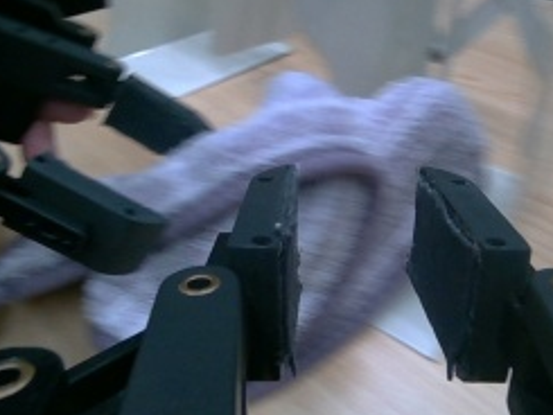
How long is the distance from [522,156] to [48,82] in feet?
0.83

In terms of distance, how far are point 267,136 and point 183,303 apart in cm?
10.1

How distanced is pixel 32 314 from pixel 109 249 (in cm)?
9.0

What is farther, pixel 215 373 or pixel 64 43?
pixel 64 43

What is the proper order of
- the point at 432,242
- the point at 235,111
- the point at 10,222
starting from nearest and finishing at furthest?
the point at 432,242, the point at 10,222, the point at 235,111

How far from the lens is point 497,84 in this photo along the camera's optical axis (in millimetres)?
355

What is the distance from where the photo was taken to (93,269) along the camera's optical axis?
0.15 metres

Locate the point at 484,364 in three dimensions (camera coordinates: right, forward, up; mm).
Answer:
(34, 79, -26)

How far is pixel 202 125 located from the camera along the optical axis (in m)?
0.20

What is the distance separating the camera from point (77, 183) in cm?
13.9

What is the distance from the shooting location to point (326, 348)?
188mm

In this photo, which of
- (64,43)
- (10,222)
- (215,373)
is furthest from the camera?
(64,43)

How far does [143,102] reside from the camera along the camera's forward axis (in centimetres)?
19.9

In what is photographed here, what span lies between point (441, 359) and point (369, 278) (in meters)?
0.04

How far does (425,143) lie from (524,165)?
0.437 feet

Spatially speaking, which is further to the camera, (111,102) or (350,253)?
(111,102)

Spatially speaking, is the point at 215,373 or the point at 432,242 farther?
the point at 432,242

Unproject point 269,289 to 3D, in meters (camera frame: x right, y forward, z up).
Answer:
(-0.001, 0.075, -0.012)

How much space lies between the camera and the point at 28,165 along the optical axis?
134 mm

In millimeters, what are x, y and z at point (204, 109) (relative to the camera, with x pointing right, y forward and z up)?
(-48, 336, 67)

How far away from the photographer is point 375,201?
17.2 cm

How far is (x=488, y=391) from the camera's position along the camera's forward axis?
0.17 meters

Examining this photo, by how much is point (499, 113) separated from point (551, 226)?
113mm
